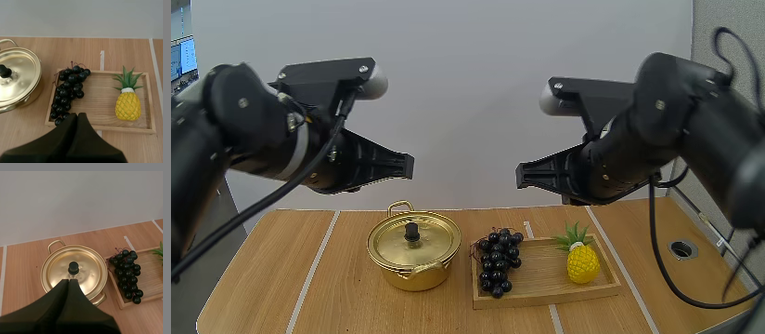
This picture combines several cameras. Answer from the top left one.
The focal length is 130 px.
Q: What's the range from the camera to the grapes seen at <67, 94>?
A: 317 mm
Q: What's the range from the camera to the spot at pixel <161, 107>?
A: 327 mm
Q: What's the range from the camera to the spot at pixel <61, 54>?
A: 446 mm
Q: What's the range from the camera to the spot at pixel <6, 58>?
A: 373 mm
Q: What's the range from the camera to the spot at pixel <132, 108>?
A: 271 mm
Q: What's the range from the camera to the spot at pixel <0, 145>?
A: 338 mm
